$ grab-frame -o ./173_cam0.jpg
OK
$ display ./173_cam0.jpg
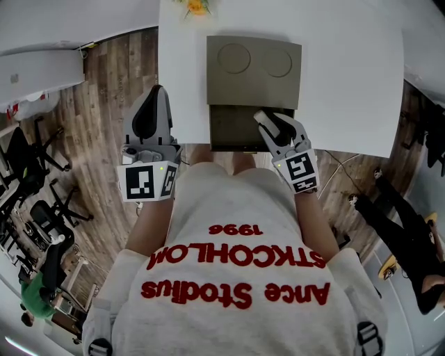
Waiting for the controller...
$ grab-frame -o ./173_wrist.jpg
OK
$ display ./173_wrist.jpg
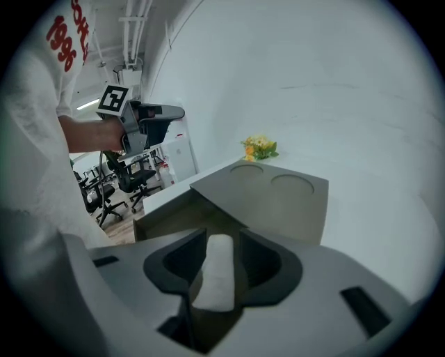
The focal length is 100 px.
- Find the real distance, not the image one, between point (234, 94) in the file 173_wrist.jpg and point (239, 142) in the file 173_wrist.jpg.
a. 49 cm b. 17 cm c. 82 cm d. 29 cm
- d.
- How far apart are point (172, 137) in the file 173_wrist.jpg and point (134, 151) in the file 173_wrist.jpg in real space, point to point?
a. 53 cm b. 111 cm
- b.
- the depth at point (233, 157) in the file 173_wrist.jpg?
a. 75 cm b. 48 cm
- a.
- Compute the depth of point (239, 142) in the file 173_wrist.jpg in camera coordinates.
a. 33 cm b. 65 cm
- b.
